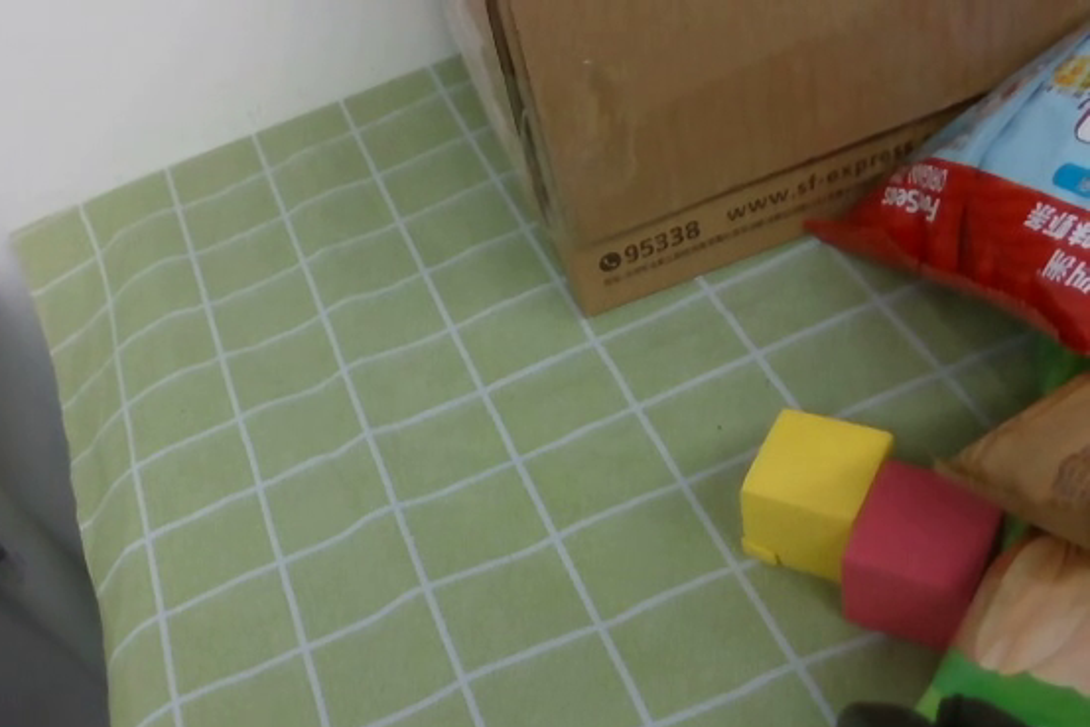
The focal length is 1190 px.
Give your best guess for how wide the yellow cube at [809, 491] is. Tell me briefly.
The width of the yellow cube at [809, 491] is 0.035 metres.
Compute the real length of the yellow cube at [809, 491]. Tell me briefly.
Physically, the yellow cube at [809, 491] is about 0.050 metres in length.
